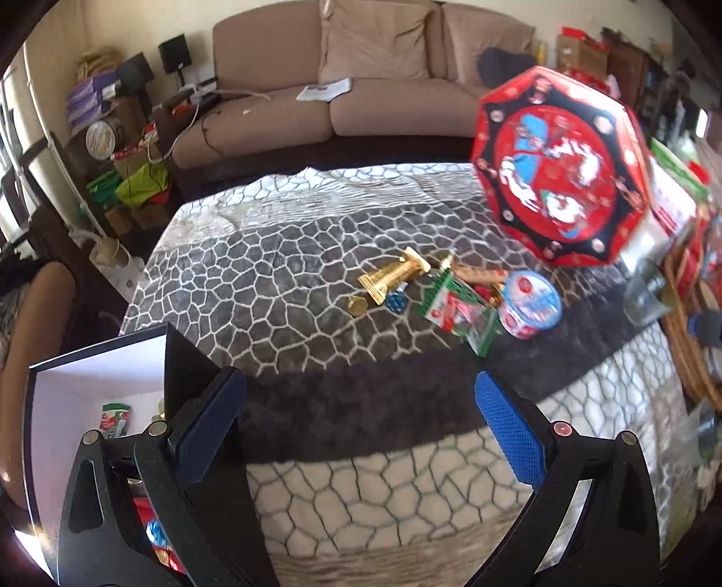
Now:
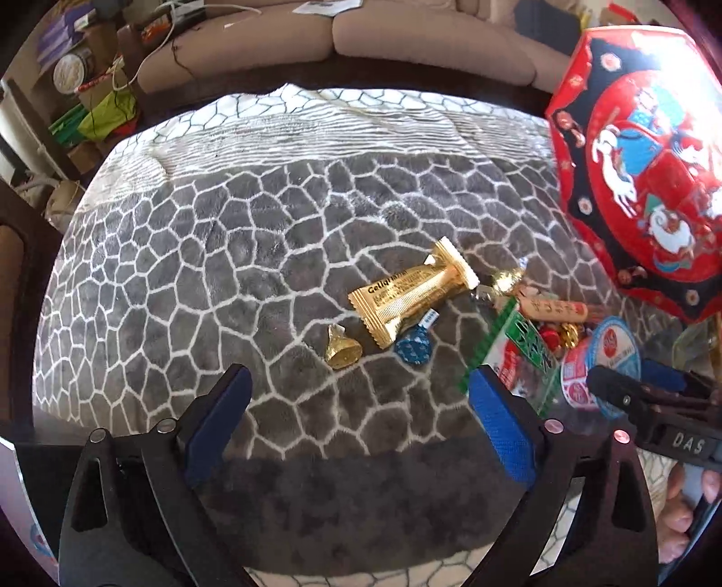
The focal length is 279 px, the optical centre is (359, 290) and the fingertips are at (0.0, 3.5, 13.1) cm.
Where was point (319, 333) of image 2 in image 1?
[344, 300]
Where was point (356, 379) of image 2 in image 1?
[365, 321]
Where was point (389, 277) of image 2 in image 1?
[379, 268]
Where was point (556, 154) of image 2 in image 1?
[484, 188]
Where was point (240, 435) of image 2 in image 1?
[299, 358]
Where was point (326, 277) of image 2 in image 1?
[346, 275]
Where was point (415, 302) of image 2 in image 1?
[394, 278]
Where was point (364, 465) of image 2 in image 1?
[374, 367]
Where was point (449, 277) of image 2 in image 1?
[412, 265]
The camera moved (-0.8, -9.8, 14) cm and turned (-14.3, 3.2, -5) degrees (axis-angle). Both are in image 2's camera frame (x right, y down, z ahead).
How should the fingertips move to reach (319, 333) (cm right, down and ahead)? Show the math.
In image 1: (344, 300)
Lens distortion: small
Corrected for the turn = (344, 300) rotated by (14.3, -3.2, 5) degrees = (330, 227)
Parallax in y = 227 - 333 = -106 px
Pixels from centre = 227 - 290 = -63 px
Depth = (focal length × move down - pixels from centre × move ahead) / parallax = (279 × (-9.8) - (-63) × 14) / (-106) = (-2734.2 - (-882)) / (-106) = -1852.2 / (-106) = 17.5 cm
Right of the camera = (x - centre x) × depth / focal length = (319 - 359) × 17.5 / 279 = -2.5 cm
Down from the camera = (y - centre y) × depth / focal length = (333 - 290) × 17.5 / 279 = 2.7 cm
From the fingertips = (right, down, depth) - fingertips = (-2.5, 2.7, 17.5) - (0.0, 3.5, 13.1) = (-2.5, -0.8, 4.4) cm
Would the fingertips close on that exact spot? no
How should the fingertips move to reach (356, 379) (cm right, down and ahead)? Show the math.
In image 1: (365, 321)
Lens distortion: small
Corrected for the turn = (365, 321) rotated by (14.3, -3.2, 5) degrees = (350, 251)
Parallax in y = 251 - 379 = -128 px
Pixels from centre = 251 - 290 = -39 px
Depth = (focal length × move down - pixels from centre × move ahead) / parallax = (279 × (-9.8) - (-39) × 14) / (-128) = (-2734.2 - (-546)) / (-128) = -2188.2 / (-128) = 17.1 cm
Right of the camera ≈ -0.2 cm
Down from the camera ≈ 5.6 cm
From the fingertips = (right, down, depth) - fingertips = (-0.2, 5.6, 17.1) - (0.0, 3.5, 13.1) = (-0.2, 2.1, 4.0) cm
Would the fingertips close on that exact spot? no
